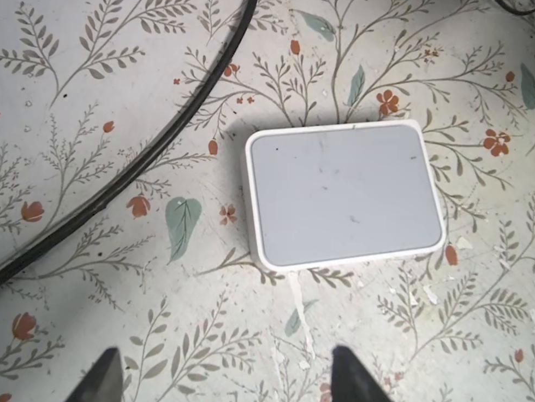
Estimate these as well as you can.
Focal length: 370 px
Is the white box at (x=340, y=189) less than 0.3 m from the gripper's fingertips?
Yes
